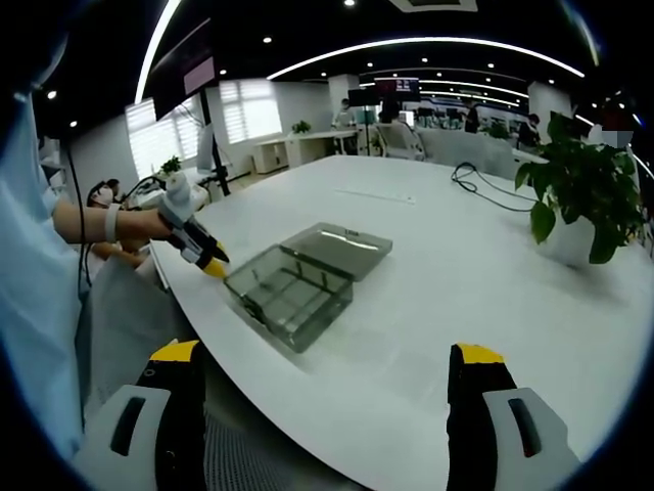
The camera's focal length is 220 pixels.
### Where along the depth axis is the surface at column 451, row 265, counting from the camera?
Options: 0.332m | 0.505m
0.332m

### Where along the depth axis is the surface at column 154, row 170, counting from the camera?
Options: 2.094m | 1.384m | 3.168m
3.168m

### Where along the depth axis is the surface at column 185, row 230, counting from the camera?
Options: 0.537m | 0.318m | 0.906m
0.318m

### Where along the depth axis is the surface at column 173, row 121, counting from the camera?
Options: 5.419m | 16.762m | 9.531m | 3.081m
3.081m

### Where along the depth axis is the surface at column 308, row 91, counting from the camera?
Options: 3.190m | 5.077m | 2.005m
5.077m

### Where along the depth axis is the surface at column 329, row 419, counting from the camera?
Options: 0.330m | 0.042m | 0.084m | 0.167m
0.167m

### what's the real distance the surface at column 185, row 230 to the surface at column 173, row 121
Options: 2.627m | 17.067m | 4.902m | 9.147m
4.902m

